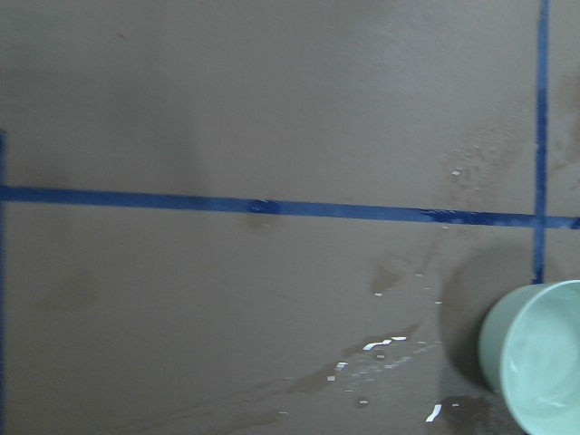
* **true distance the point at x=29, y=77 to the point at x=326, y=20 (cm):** 20.8
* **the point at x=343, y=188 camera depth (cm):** 31.3
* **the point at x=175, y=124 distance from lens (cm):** 29.3
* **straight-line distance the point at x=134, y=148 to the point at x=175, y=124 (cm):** 3.2
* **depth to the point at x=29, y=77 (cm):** 27.8
